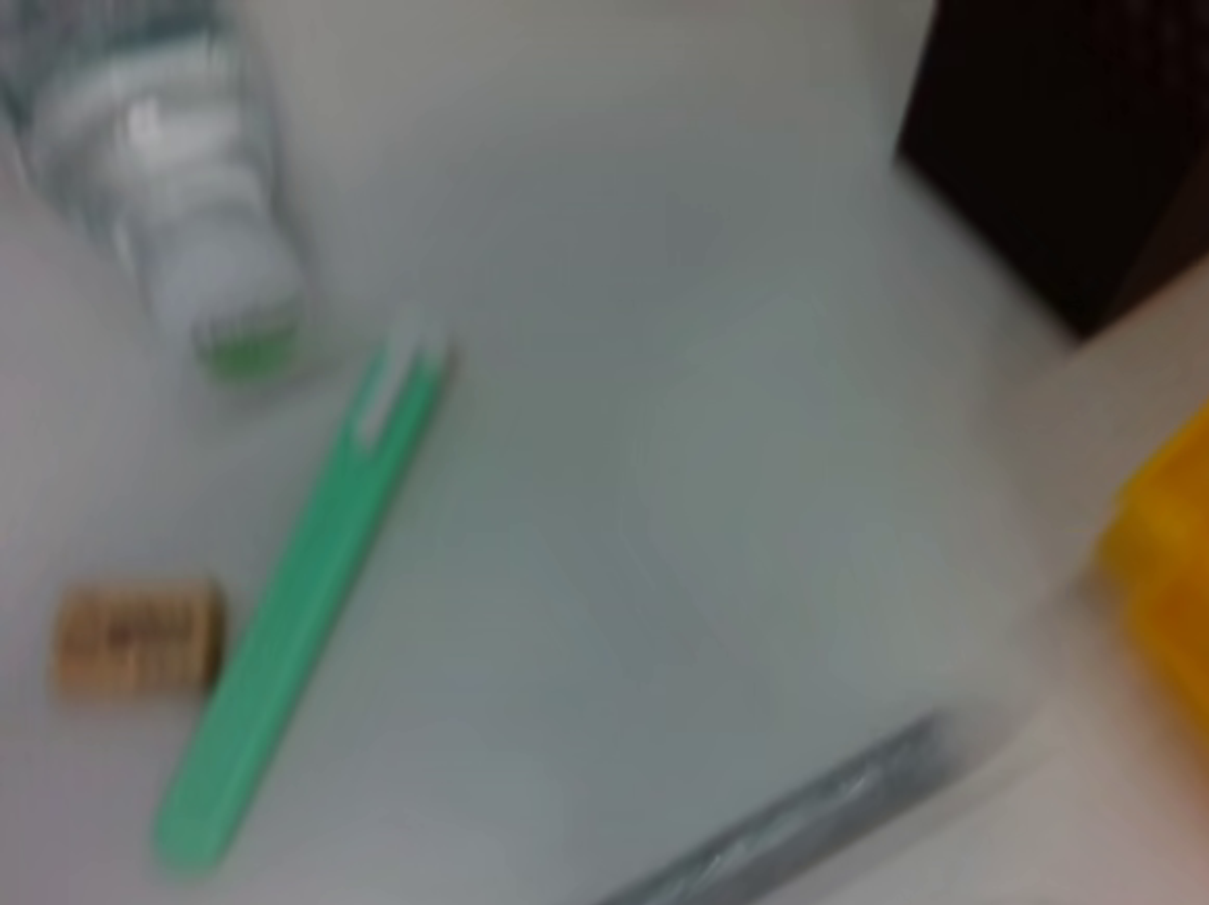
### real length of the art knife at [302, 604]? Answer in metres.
approx. 0.134 metres

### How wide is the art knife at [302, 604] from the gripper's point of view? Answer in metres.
approx. 0.017 metres

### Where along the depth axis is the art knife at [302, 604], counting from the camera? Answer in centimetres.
approx. 28.0 centimetres

